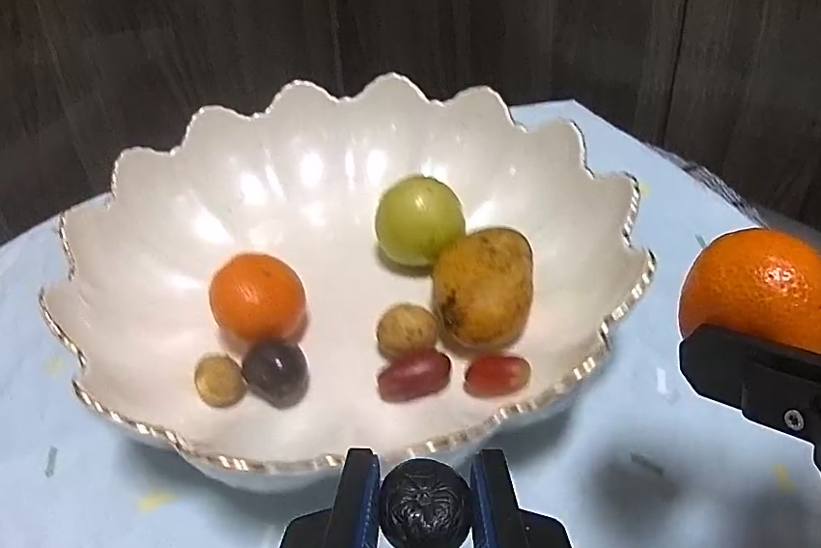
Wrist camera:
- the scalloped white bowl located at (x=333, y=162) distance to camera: 14.4 inches.
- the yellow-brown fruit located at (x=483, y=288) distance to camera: 10.2 inches.
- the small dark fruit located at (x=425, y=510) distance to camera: 4.4 inches.
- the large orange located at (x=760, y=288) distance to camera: 4.9 inches.
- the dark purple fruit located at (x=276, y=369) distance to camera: 9.7 inches.
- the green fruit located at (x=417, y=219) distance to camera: 11.6 inches.
